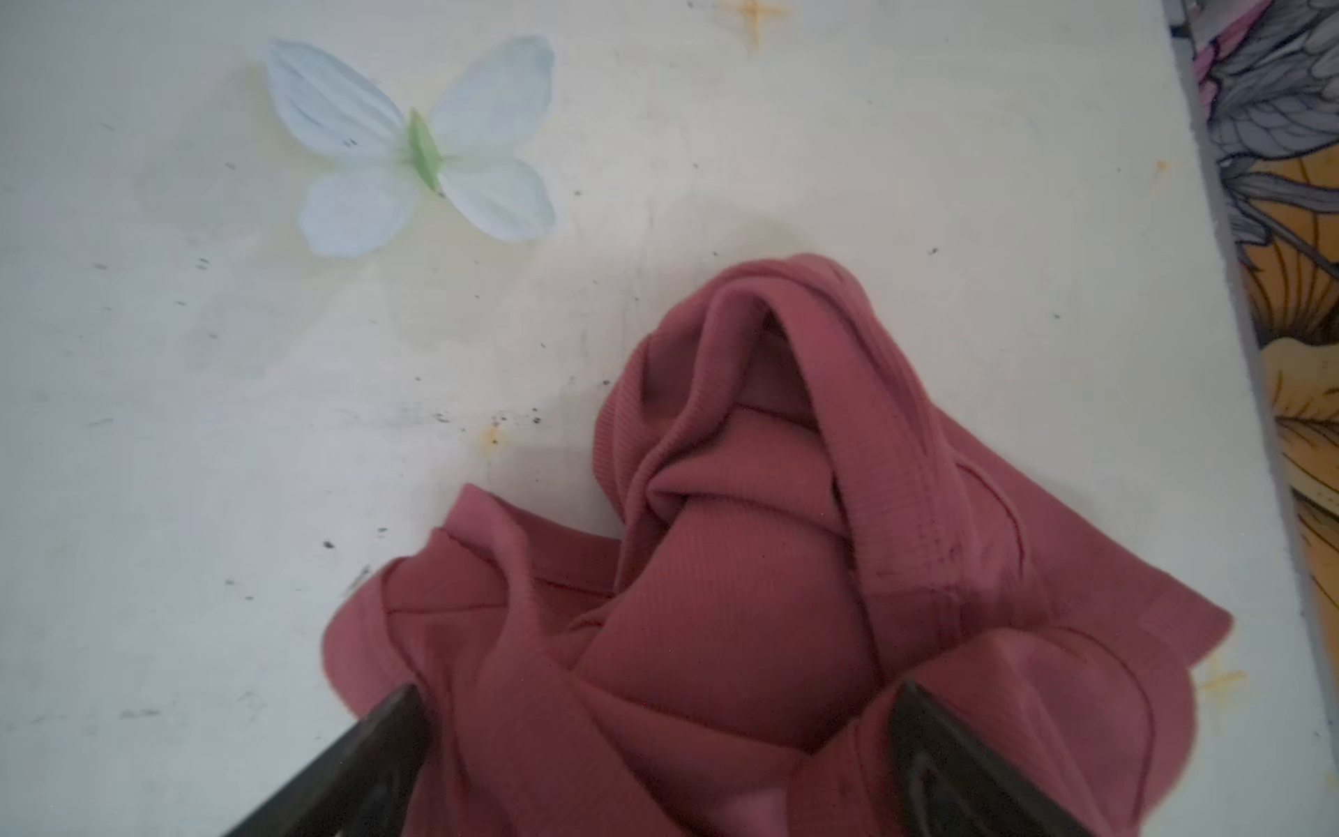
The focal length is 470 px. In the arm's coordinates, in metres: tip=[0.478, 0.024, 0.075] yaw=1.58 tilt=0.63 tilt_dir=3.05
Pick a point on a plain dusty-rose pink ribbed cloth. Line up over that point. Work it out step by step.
Plain dusty-rose pink ribbed cloth: at (731, 602)
Going straight down, the gripper lands at: (651, 710)
Offset right in the image ≈ 0.017 m
Offset up in the image ≈ 0.019 m
Image right, in the arm's axes = (cos(yaw), sin(yaw)) = (cos(1.58), sin(1.58)) = (-0.009, 1.000)
Image up, in the arm's axes = (-sin(yaw), cos(yaw)) = (-1.000, -0.009)
Move = offset right · image right + offset up · image up = 0.017 · (-0.009, 1.000) + 0.019 · (-1.000, -0.009) = (-0.019, 0.017) m
Goal = tip + move = (0.478, 0.024) + (-0.019, 0.017) = (0.459, 0.041) m
Distance to move = √((-0.019)² + 0.017²) = 0.025 m
Lined up to begin with (within 0.02 m)? 0.025 ≥ 0.02, so no
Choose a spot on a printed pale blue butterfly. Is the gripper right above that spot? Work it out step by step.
Printed pale blue butterfly: at (413, 145)
Going straight down, the gripper lands at: (651, 710)
Offset right in the image ≈ -0.084 m
Offset up in the image ≈ 0.165 m
Image right, in the arm's axes = (cos(yaw), sin(yaw)) = (cos(1.58), sin(1.58)) = (-0.009, 1.000)
Image up, in the arm's axes = (-sin(yaw), cos(yaw)) = (-1.000, -0.009)
Move = offset right · image right + offset up · image up = -0.084 · (-0.009, 1.000) + 0.165 · (-1.000, -0.009) = (-0.164, -0.085) m
Goal = tip + move = (0.478, 0.024) + (-0.164, -0.085) = (0.314, -0.061) m
Distance to move = √((-0.164)² + (-0.085)²) = 0.185 m
Lined up (within 0.02 m)? 0.185 ≥ 0.02, so no
